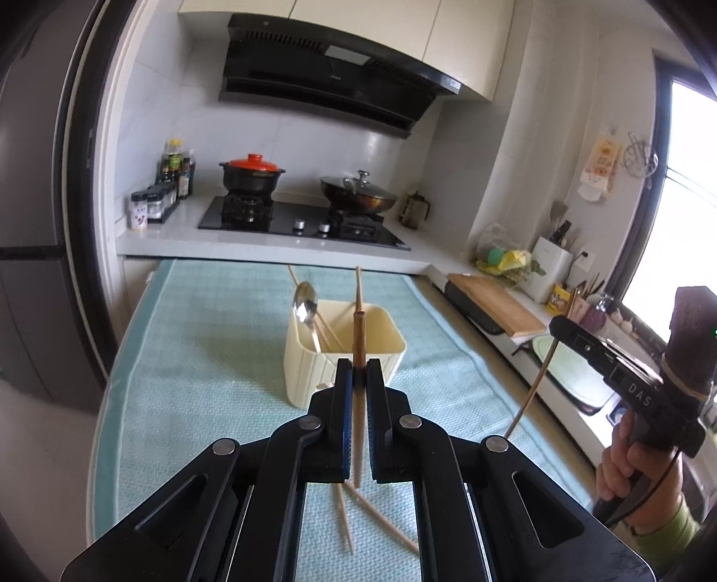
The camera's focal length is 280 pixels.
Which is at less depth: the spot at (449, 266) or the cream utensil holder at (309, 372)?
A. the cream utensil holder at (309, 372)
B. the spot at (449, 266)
A.
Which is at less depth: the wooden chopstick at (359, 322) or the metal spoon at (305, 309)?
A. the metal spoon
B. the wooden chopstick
B.
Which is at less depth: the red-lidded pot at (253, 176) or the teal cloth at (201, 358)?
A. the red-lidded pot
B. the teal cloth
B.
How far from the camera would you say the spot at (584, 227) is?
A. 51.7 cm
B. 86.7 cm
B.
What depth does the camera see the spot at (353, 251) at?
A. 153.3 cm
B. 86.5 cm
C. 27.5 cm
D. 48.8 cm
B.
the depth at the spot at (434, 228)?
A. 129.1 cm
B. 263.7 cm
A.
